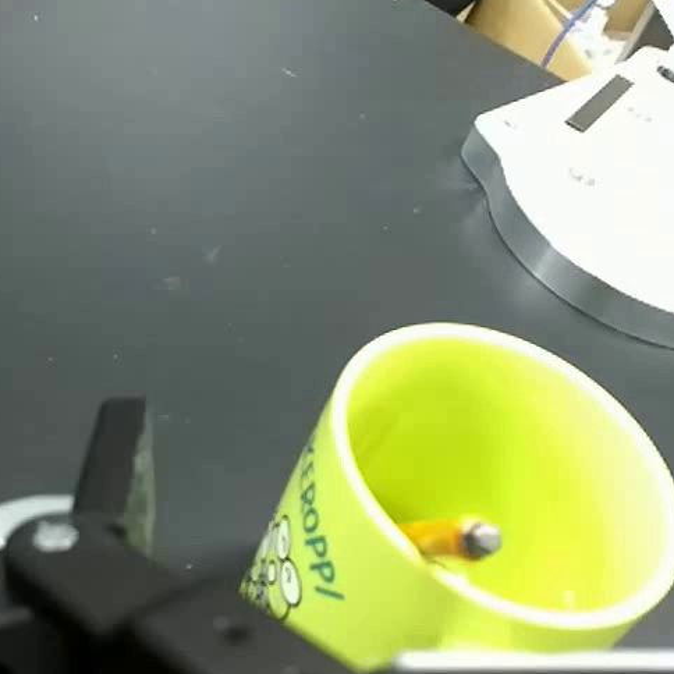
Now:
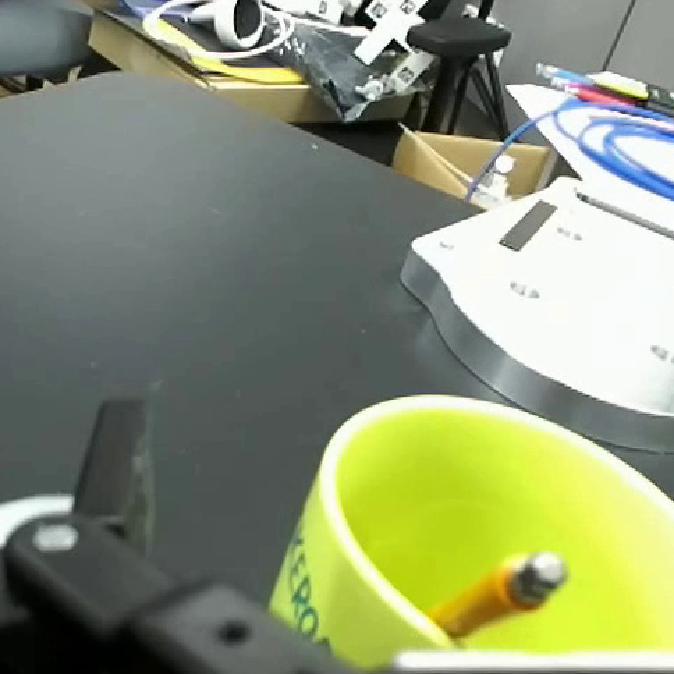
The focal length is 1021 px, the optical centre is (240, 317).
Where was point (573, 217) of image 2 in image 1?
[647, 96]
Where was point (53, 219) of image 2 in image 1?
[127, 75]
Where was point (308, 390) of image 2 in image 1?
[354, 269]
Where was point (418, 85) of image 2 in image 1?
out of view
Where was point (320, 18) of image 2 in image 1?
out of view
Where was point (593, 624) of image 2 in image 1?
[566, 538]
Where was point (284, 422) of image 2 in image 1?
[327, 301]
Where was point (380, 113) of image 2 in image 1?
out of view
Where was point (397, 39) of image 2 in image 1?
out of view
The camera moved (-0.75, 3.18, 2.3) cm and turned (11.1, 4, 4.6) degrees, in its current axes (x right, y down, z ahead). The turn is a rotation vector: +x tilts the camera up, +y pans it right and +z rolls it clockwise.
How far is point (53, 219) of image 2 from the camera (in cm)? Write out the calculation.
Match in image 1: (127, 75)
Lens distortion: small
Corrected for the turn = (127, 75) rotated by (-11.1, -4, -4.6) degrees = (47, 288)
Disparity in y = 288 − 219 = 69 px
Pixels from centre = 288 − 317 = -29 px
Depth = (focal length × move down − pixels from centre × move ahead) / disparity = (1021 × 3.18 − (-29) × 2.3) / 69 = (3246.78 − (-66.7)) / 69 = 3313.48 / 69 = 48.0 cm
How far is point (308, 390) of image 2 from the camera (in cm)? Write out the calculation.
Match in image 1: (354, 269)
Lens distortion: small
Corrected for the turn = (354, 269) rotated by (-11.1, -4, -4.6) degrees = (287, 461)
Disparity in y = 461 − 390 = 71 px
Pixels from centre = 461 − 317 = 144 px
Depth = (focal length × move down − pixels from centre × move ahead) / disparity = (1021 × 3.18 − 144 × 2.3) / 71 = (3246.78 − 331.2) / 71 = 2915.58 / 71 = 41.1 cm
